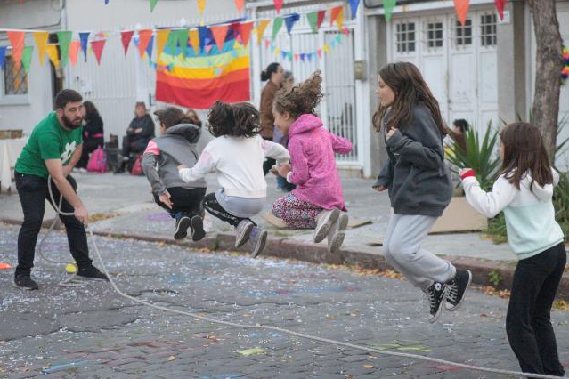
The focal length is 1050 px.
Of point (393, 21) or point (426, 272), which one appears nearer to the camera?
point (426, 272)

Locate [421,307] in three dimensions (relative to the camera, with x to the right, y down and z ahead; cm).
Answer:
(115, 99, 877)

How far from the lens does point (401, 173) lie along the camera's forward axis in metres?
6.72

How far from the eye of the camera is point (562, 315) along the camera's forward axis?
27.9 feet

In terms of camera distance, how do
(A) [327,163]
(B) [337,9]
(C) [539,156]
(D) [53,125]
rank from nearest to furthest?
(C) [539,156] < (A) [327,163] < (D) [53,125] < (B) [337,9]

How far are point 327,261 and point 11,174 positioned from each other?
9.35 meters

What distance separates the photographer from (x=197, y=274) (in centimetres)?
1076

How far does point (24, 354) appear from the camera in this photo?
7246 millimetres

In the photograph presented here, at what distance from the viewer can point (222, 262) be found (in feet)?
38.4

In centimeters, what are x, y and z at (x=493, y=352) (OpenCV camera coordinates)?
(141, 110, 705)

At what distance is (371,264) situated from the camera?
36.1ft

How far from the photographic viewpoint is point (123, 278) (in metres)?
10.5

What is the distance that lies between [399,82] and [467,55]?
437 inches

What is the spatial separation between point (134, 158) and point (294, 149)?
14.3m

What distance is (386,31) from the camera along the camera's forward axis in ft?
61.3

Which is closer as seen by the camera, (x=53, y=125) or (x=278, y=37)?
(x=53, y=125)

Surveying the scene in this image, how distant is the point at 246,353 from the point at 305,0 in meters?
13.4

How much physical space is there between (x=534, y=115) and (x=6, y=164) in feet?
34.7

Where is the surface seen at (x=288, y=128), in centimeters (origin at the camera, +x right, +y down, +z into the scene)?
(3, -46, 784)

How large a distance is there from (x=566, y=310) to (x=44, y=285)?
16.1 feet

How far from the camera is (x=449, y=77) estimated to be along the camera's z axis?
1773 centimetres

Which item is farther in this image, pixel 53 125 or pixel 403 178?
pixel 53 125

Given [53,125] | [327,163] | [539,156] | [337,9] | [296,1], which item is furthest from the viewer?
[296,1]
